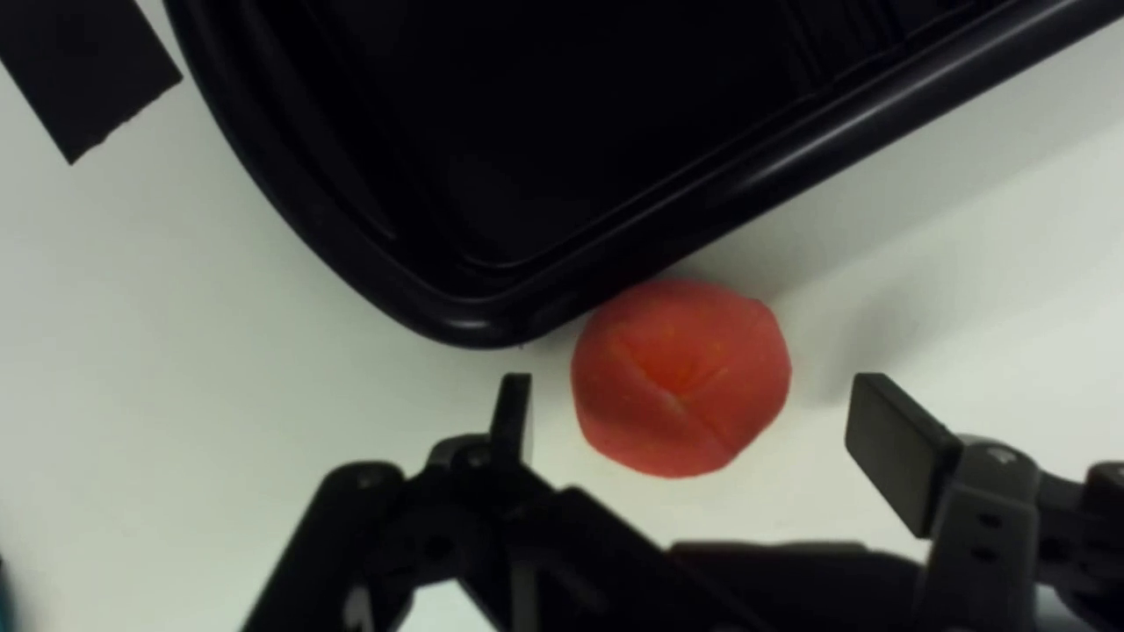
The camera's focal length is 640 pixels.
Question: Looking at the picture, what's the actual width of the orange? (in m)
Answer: 0.049

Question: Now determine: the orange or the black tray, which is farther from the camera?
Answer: black tray

